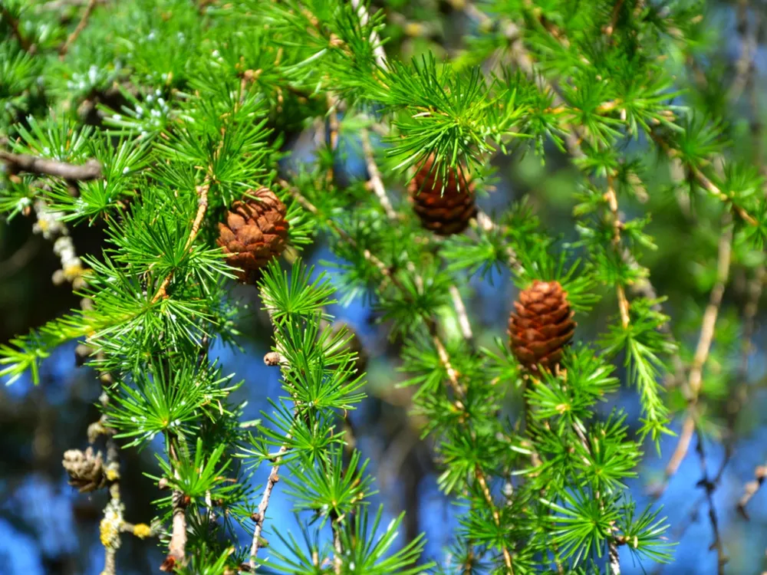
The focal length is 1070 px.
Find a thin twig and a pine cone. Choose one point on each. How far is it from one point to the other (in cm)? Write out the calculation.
Thin twig: at (278, 458), depth ≈ 31.7 cm
Pine cone: at (254, 233), depth ≈ 34.3 cm
Offset across the image ≈ 6.9 cm
Depth offset = 34.3 - 31.7 = 2.6 cm
Distance = √(offset across the image² + depth offset²) = √(6.9² + 2.6²) = 7.4 cm
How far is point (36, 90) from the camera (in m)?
0.420
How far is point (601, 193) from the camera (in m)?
0.425
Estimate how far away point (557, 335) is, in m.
0.382
